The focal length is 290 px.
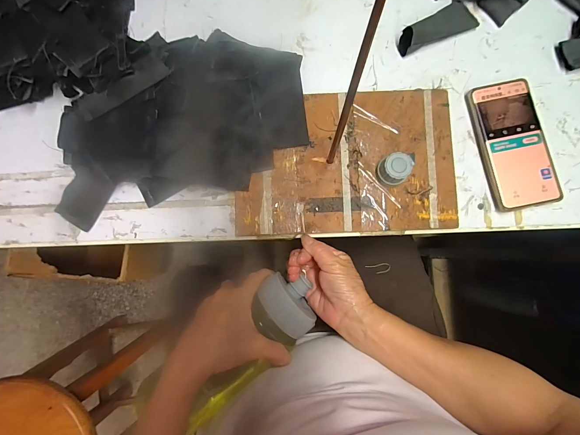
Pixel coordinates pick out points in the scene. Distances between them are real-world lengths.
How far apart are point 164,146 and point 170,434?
29.8cm

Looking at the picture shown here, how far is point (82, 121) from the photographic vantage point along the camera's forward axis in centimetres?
34.4

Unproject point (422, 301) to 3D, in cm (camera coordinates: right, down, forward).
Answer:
(18.0, 11.5, 39.5)

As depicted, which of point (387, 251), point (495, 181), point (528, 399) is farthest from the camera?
point (387, 251)

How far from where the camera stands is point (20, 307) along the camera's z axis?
1110mm

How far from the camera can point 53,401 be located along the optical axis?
1.610 feet

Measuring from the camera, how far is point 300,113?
0.364 metres

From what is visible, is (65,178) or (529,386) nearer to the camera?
(529,386)

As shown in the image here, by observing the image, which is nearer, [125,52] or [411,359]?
[411,359]

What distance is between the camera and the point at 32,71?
334 millimetres

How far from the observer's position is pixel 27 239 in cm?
36.2

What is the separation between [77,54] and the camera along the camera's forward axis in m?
0.344

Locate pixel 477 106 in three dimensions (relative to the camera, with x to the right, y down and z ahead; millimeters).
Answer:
(235, -139, 369)

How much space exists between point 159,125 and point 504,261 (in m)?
0.858

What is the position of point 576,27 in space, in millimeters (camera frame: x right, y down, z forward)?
(372, -246, 385)

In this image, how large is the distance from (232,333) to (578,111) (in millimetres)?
505

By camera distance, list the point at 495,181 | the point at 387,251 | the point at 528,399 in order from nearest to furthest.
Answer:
the point at 528,399 → the point at 495,181 → the point at 387,251

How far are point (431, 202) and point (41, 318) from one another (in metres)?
1.408

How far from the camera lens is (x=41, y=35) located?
334 mm

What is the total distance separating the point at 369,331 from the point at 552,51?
43.6 cm

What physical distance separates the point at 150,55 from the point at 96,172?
0.168m

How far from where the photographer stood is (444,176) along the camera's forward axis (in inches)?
14.17

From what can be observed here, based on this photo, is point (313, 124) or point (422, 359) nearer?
point (422, 359)
